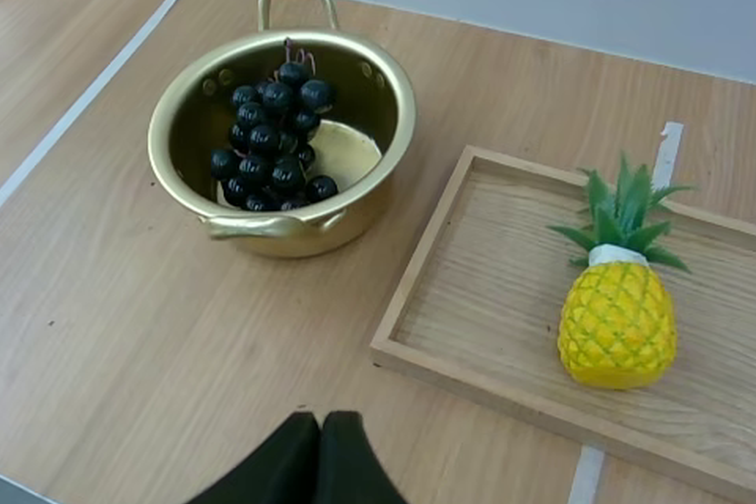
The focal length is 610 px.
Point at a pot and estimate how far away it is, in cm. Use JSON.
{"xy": [361, 140], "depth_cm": 43.6}
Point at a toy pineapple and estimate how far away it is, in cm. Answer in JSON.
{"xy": [616, 325], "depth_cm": 29.3}
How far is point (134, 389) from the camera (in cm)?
36.4
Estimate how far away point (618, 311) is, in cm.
29.6
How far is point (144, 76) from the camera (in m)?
0.503
